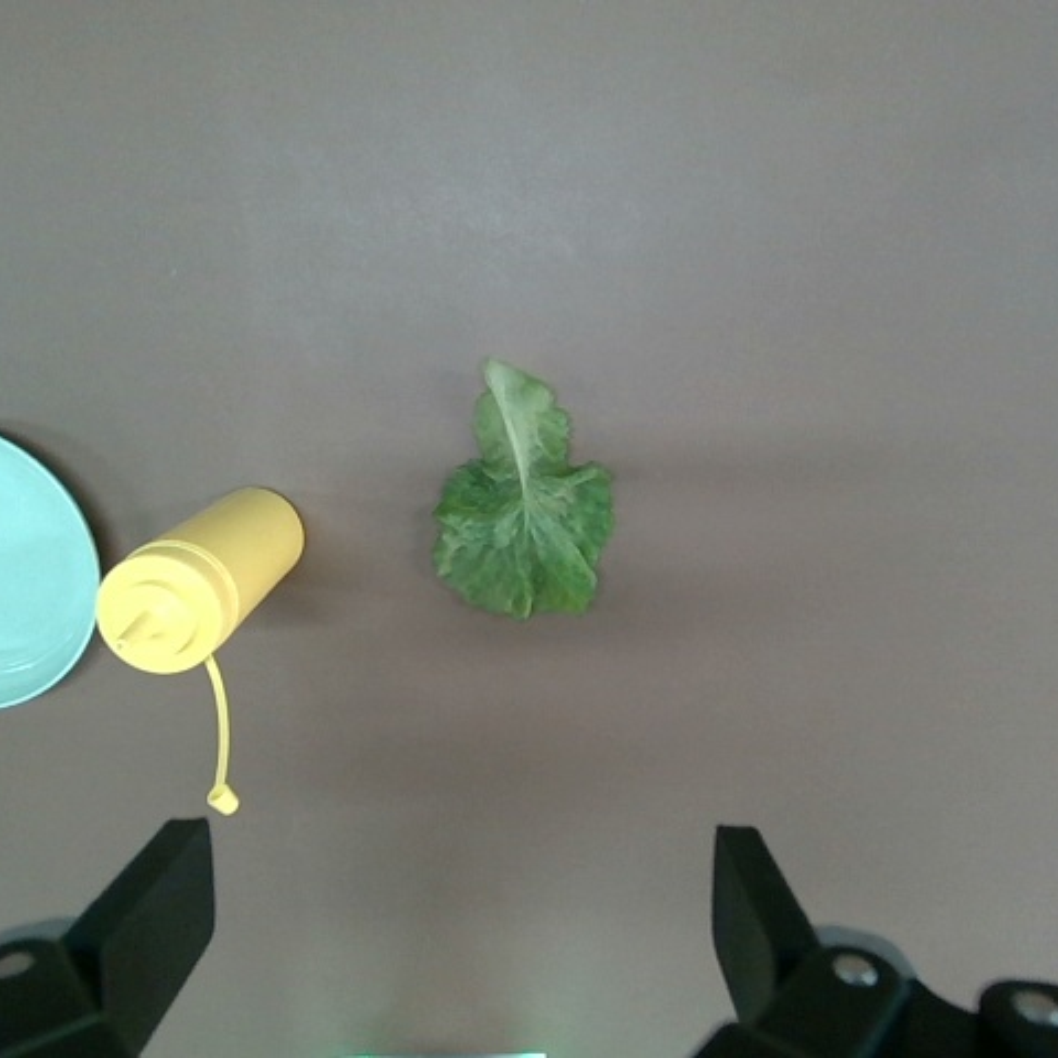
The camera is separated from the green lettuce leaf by 55.3cm.
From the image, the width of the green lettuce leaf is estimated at 11.0cm.
